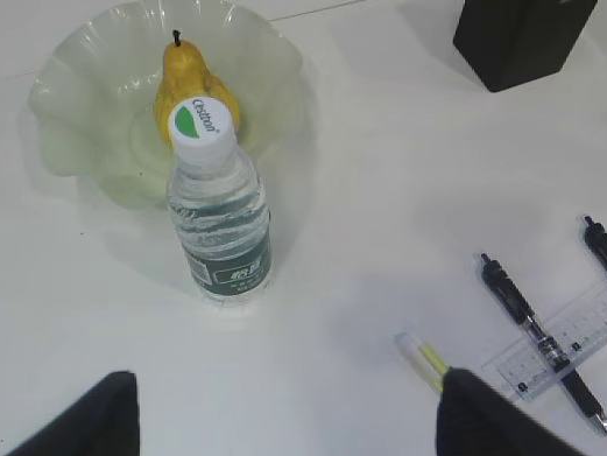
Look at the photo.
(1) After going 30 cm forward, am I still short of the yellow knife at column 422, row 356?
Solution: no
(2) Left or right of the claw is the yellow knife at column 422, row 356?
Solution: right
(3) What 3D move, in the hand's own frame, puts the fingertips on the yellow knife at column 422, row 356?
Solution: right by 9.7 cm / down by 13.2 cm / forward by 24.7 cm
